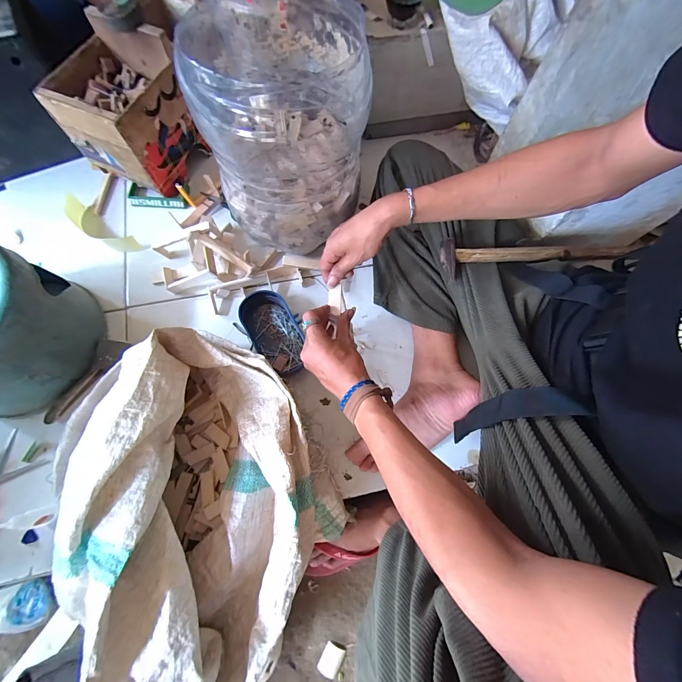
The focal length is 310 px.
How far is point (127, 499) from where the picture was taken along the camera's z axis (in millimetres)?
354

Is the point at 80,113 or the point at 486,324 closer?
the point at 486,324

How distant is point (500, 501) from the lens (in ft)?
1.014

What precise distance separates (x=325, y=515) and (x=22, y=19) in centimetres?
95.6

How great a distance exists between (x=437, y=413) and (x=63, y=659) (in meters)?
0.598

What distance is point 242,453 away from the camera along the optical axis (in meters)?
0.436

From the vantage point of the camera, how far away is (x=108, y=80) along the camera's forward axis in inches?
22.70

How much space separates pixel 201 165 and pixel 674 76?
0.716 meters

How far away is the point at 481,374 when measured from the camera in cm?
42.9

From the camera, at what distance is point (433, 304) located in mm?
523

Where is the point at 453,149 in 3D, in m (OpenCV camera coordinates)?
(0.261, -0.443, 0.721)

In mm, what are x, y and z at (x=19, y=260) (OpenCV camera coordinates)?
(-452, -113, 438)

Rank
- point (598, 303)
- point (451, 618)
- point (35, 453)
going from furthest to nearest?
point (35, 453) > point (598, 303) > point (451, 618)

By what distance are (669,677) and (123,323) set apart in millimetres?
708

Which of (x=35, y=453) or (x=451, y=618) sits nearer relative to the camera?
(x=451, y=618)

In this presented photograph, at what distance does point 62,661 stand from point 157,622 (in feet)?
0.698

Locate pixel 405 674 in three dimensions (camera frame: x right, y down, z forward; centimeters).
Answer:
(5.5, 28.3, 26.4)

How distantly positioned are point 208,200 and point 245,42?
272mm

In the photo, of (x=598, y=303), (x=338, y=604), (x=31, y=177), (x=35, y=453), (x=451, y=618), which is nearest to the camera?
(x=451, y=618)

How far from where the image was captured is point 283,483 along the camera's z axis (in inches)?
15.03

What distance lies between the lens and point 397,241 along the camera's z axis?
0.530 metres

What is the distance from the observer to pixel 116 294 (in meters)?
0.580

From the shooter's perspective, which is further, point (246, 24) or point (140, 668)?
point (246, 24)
